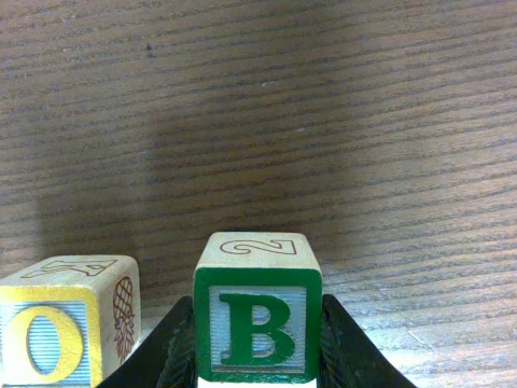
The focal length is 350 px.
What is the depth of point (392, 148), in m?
0.111
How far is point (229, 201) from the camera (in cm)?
11.2
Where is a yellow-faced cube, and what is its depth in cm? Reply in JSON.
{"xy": [60, 314], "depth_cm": 8.4}
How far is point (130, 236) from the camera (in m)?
0.113
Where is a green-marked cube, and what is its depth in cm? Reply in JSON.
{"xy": [257, 274], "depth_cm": 7.8}
